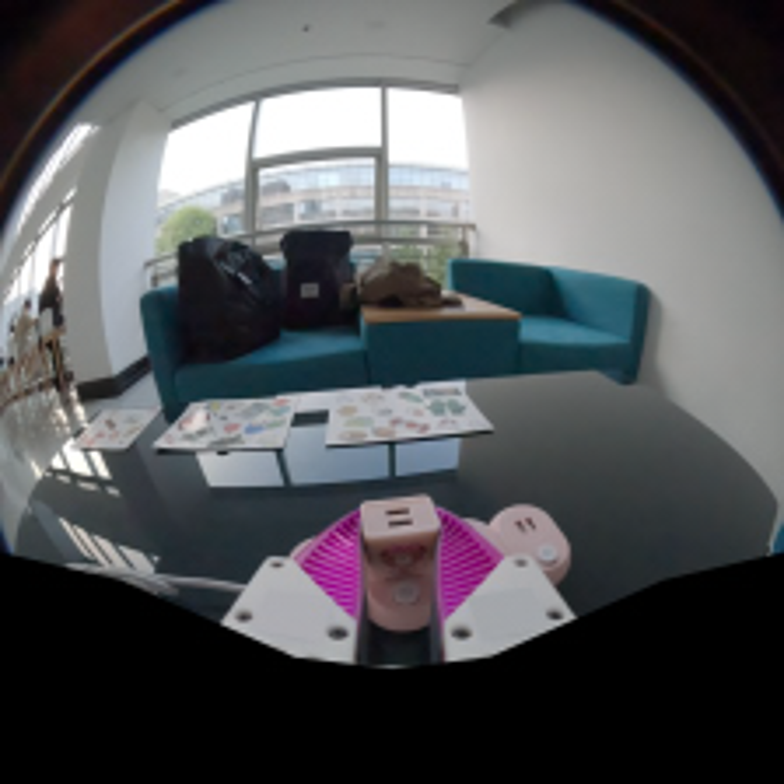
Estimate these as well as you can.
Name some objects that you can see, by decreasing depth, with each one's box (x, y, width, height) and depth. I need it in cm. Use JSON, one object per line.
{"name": "teal sofa", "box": [448, 259, 203, 126], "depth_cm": 130.5}
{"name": "black backpack", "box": [280, 231, 77, 98], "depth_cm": 113.3}
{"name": "brown bag", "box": [357, 259, 87, 49], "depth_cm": 86.3}
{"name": "teal sofa", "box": [140, 287, 231, 129], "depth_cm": 81.5}
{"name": "black backpack", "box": [178, 234, 106, 126], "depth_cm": 77.0}
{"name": "sticker sheet", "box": [298, 385, 84, 28], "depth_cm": 47.0}
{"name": "sticker sheet", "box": [326, 382, 168, 62], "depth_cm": 42.9}
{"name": "sticker sheet", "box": [154, 396, 144, 56], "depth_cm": 39.8}

